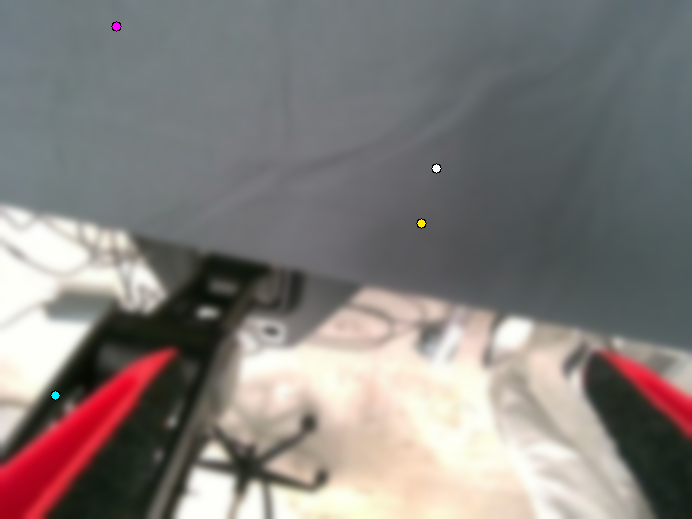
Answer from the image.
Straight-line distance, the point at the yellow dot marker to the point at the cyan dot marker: 0.41 metres.
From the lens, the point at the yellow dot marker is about 0.22 metres away.
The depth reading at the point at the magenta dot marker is 0.18 metres.
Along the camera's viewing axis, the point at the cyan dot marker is 0.41 metres out.
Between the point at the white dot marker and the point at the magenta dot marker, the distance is 0.16 metres.
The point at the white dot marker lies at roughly 0.20 metres from the camera.
